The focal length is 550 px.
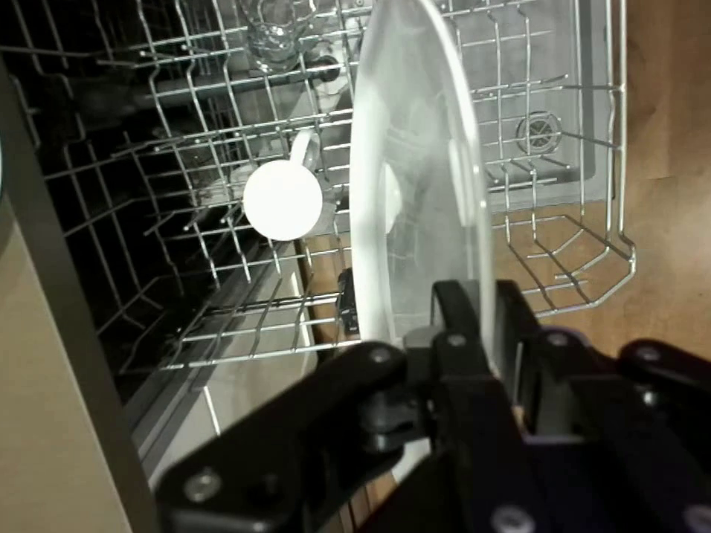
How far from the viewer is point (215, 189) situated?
0.69m

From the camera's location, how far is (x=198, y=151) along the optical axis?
660 mm

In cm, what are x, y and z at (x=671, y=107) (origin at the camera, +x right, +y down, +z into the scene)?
(70.1, -35.3, 117.7)

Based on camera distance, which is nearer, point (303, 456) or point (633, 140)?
point (303, 456)

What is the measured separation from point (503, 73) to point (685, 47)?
78.0 cm

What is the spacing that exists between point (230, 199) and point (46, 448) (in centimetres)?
35.9

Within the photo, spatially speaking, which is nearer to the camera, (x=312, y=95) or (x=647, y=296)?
(x=312, y=95)

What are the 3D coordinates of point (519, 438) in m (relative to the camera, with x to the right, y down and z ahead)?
(0.027, 0.028, 0.087)

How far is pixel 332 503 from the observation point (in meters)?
0.11

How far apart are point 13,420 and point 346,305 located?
0.30m

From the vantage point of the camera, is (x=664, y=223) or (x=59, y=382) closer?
(x=59, y=382)

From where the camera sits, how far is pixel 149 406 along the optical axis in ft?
1.80

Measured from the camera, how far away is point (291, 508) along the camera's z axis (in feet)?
0.28

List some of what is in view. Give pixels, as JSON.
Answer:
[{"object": "pulled-out wire dishwasher rack", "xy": [620, 119]}]

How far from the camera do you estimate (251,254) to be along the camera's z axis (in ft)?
2.36

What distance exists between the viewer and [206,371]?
0.64 metres

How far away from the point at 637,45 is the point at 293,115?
883mm

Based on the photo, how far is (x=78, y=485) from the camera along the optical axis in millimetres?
415
